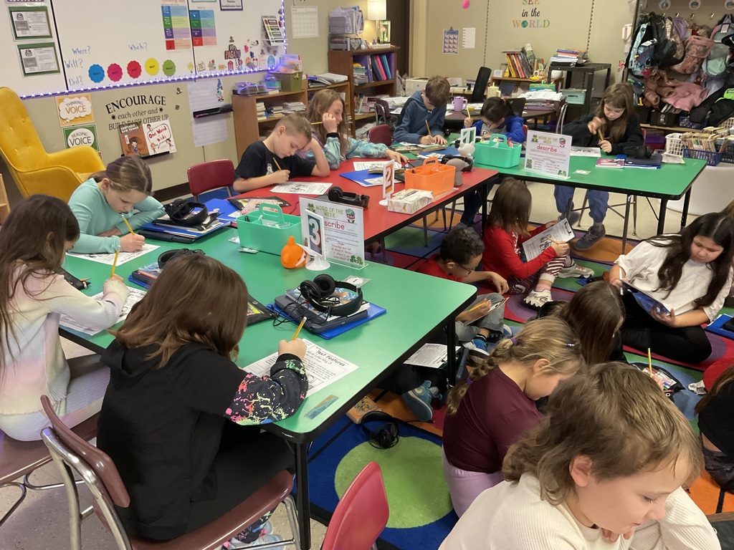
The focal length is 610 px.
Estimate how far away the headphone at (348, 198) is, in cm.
286.0
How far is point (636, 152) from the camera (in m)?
3.56
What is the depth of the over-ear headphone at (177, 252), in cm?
206.2
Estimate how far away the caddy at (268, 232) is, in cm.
234.9
